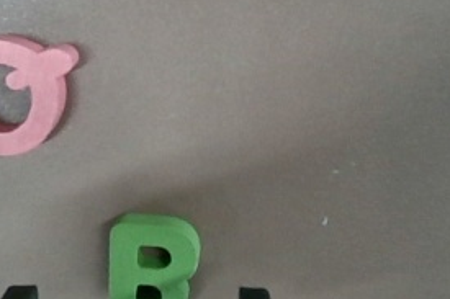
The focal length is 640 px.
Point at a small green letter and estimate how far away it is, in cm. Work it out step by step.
Position in the image: (154, 250)
Edges: (110, 270), (195, 270)
Span in pixels = 195 − 110 = 85 px
Actual span ≈ 2.4 cm
Depth = focal length × actual span ÷ span in pixels = 640 × 2.4 ÷ 85 = 18.1 cm
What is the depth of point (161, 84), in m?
0.17
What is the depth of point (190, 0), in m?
0.17
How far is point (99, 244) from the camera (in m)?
0.18
